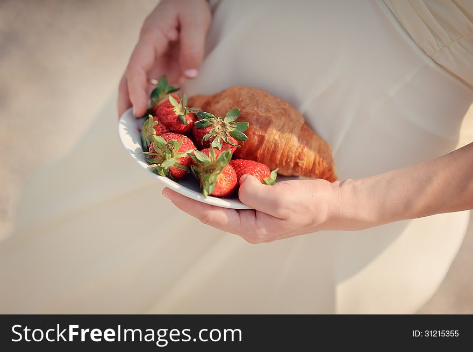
### Range to the strawberry @ 220,130?
553 millimetres

### For this image, determine the depth of the white ceramic plate @ 186,182.
551 millimetres

### how far between the white ceramic plate @ 186,182 and the surface at 429,8
269 millimetres

### In this photo, does the croissant @ 273,132 lie less than 800 millimetres from the point the shot was taken from? Write 1 for yes and 0 for no.
1

